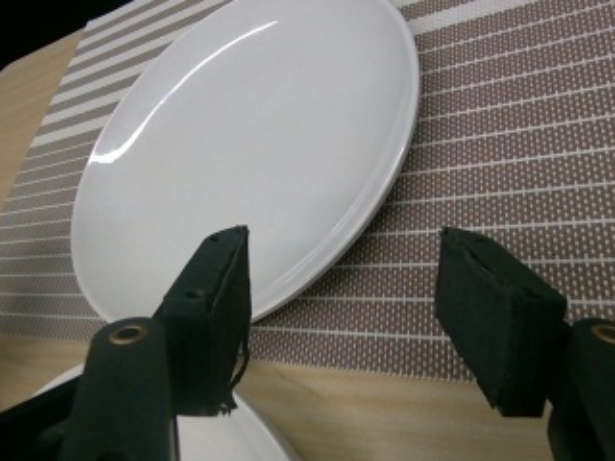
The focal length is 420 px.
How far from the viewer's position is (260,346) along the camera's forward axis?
166mm

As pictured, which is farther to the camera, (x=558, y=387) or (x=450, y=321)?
(x=450, y=321)

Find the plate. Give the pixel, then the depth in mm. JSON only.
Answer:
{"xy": [248, 135], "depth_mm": 215}

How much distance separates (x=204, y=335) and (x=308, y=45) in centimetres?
19.1

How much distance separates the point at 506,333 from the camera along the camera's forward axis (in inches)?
2.73

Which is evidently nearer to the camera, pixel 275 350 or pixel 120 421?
pixel 120 421

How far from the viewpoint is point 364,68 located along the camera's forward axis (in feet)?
0.63

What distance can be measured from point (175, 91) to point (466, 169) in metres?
0.19

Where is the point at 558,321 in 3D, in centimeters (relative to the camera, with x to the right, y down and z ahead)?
(4.1, 1.5, 6.7)

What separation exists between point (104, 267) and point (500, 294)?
0.19 m

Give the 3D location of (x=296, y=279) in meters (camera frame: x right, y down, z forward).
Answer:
(-0.004, 0.017, 0.149)

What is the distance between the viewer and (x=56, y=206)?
28.9 centimetres

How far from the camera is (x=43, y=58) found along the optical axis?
0.43m

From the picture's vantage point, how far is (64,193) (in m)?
0.29

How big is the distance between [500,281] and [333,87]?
15.0cm

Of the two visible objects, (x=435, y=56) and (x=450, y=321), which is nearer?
(x=450, y=321)

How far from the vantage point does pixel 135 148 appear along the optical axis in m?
0.26

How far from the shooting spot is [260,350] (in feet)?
0.54
